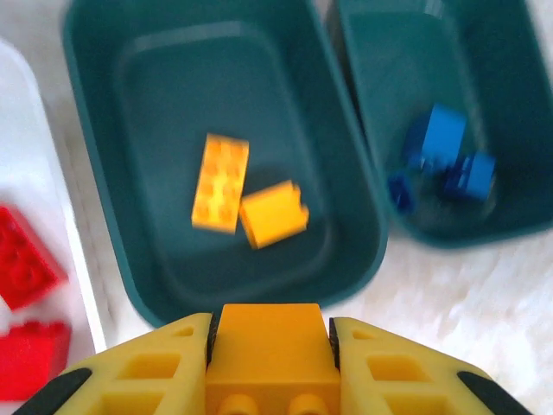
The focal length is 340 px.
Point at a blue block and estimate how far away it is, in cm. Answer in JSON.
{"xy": [435, 134], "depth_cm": 27.2}
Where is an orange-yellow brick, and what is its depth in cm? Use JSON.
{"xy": [271, 363], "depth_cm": 7.4}
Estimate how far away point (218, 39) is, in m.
0.280
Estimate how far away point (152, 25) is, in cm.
25.8
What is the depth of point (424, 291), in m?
0.289
